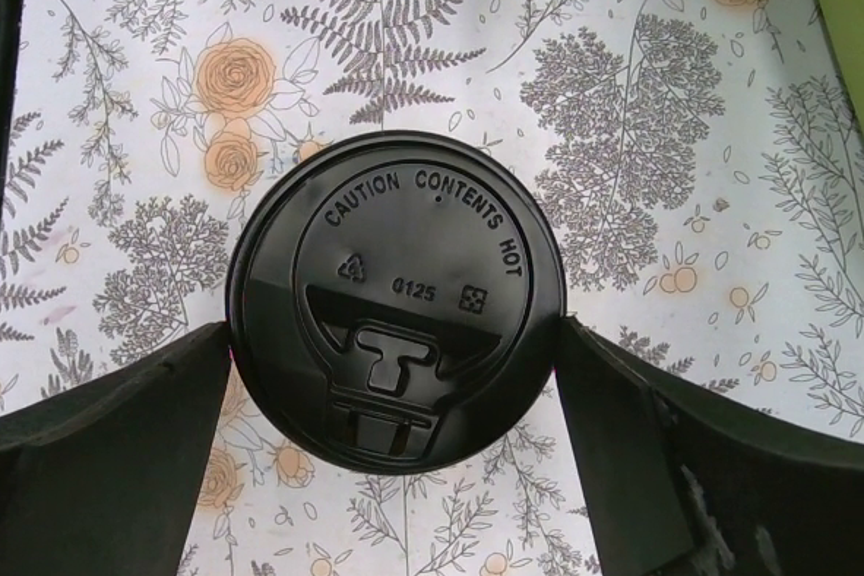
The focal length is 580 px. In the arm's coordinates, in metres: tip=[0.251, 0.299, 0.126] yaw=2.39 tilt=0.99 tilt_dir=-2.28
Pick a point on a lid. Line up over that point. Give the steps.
Lid: at (398, 281)
Spot straight below the gripper: (391, 336)
Offset right in the picture ≈ 0.003 m
Offset up in the picture ≈ 0.013 m
Picture right, in the arm's axes = (cos(yaw), sin(yaw)) = (cos(2.39), sin(2.39)) = (-0.731, 0.683)
Picture up, in the arm's axes = (-sin(yaw), cos(yaw)) = (-0.683, -0.731)
Move = offset right × picture right + offset up × picture up = 0.003 × (-0.731, 0.683) + 0.013 × (-0.683, -0.731) = (-0.011, -0.007) m
Goal = tip + move = (0.251, 0.299) + (-0.011, -0.007) = (0.240, 0.292) m
Distance to move = √((-0.011)² + (-0.007)²) = 0.013 m
Lined up already (within 0.02 m)? 0.013 < 0.02, so yes
